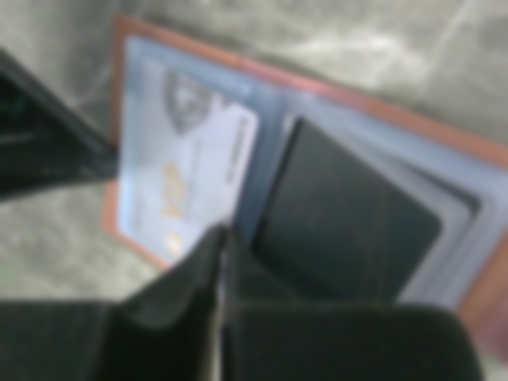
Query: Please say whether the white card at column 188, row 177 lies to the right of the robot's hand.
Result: no
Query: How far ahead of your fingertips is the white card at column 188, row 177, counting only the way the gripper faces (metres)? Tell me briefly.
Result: 0.021 metres ahead.
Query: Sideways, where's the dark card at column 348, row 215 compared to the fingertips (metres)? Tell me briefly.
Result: I'd say 0.040 metres right.
